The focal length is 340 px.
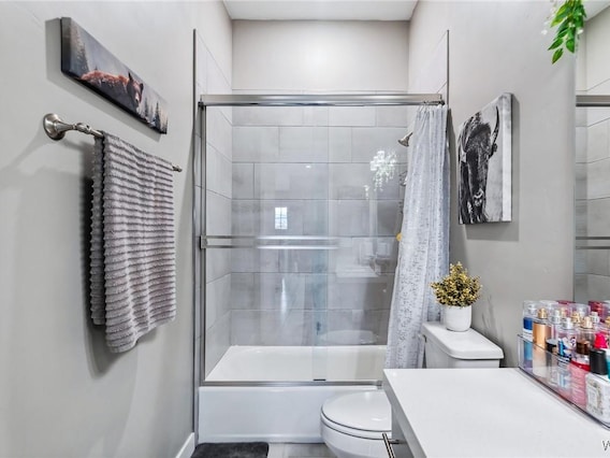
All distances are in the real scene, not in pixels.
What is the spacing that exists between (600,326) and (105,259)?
51.6 inches

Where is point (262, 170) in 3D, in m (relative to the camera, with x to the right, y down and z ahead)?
(-0.28, -0.39, 2.28)

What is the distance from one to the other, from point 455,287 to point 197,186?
1.47m

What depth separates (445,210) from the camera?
71.6 inches

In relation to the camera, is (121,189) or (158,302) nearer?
(121,189)

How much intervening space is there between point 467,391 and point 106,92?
1.34 metres

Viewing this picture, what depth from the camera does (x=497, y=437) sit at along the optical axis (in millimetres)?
666

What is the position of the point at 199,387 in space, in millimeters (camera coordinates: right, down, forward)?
(-618, 929, 2043)

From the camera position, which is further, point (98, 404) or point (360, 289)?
point (360, 289)

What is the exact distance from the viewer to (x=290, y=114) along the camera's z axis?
222cm

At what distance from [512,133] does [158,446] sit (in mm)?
1954

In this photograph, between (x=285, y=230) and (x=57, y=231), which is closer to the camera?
(x=57, y=231)

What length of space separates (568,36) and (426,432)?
1082mm

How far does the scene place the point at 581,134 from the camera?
910mm

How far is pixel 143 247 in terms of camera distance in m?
1.18

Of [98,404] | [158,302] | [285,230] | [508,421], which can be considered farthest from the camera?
[285,230]

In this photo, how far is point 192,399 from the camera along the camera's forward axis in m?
2.01

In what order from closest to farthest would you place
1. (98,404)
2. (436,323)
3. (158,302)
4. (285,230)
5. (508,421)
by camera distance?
(508,421) < (98,404) < (158,302) < (436,323) < (285,230)

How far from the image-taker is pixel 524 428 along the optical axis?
695 millimetres

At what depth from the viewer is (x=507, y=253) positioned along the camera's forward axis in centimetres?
128

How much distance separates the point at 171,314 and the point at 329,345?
1.23 meters

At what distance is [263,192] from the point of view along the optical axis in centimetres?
227

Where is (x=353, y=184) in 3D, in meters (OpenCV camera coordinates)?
(0.32, -0.29, 2.24)
